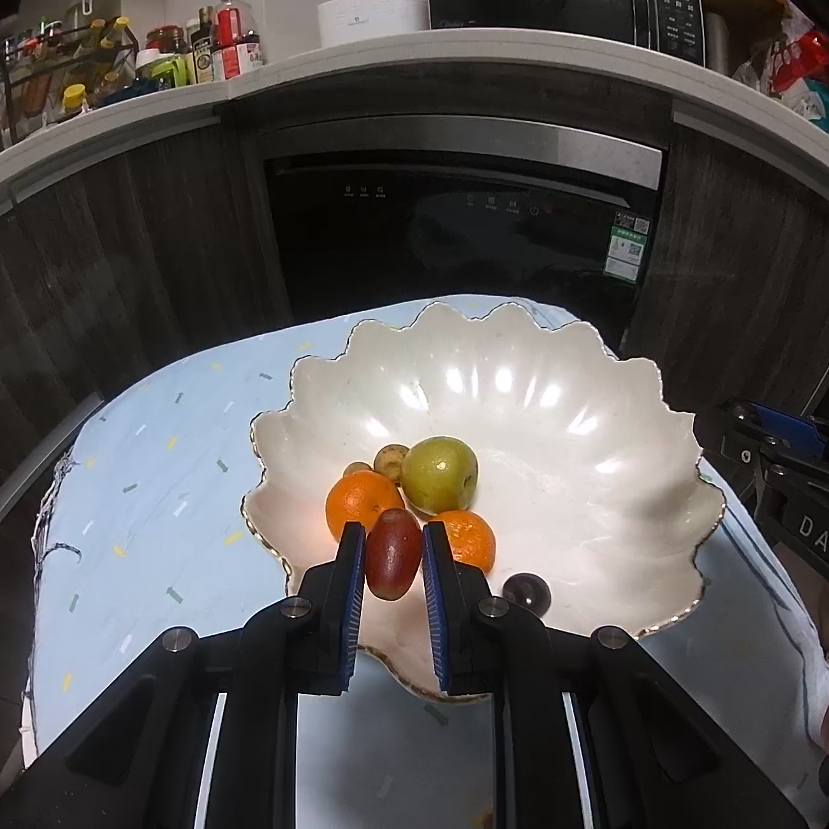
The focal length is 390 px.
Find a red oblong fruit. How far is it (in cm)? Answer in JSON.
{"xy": [391, 553], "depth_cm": 11.3}
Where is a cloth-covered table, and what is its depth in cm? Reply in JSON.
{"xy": [155, 484], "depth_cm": 27.6}
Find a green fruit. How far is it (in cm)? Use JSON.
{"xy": [438, 476], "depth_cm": 21.6}
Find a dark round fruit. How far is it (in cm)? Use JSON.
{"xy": [527, 593], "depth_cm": 18.1}
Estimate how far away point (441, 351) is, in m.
0.307
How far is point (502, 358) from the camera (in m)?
0.300
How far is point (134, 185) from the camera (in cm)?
37.2
